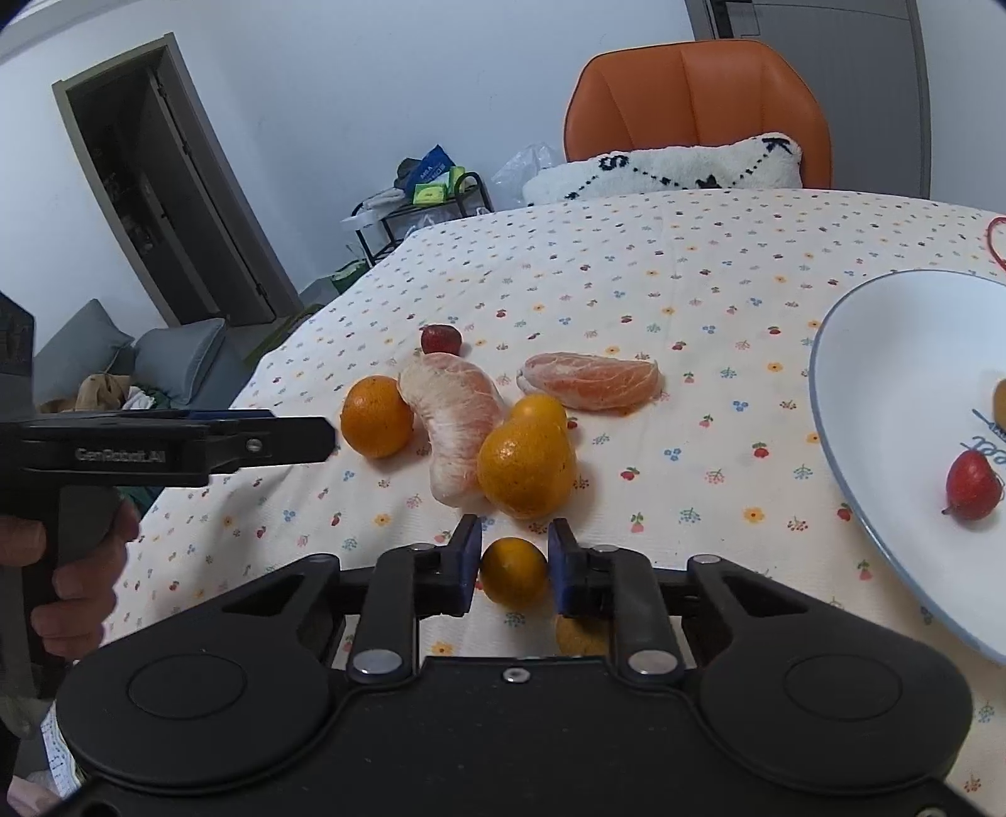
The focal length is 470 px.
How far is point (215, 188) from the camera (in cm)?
214.8
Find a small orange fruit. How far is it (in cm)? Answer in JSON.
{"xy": [513, 570], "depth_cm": 12.3}
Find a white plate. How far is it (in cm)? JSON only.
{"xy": [881, 440], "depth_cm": 14.9}
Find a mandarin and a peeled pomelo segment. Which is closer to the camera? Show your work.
Mandarin: at (527, 469), depth ≈ 17.0 cm
Peeled pomelo segment: at (456, 428), depth ≈ 20.8 cm
Comparison: 17.0 < 20.8
Closer: mandarin
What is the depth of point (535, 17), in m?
1.293
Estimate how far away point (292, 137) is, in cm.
199.5
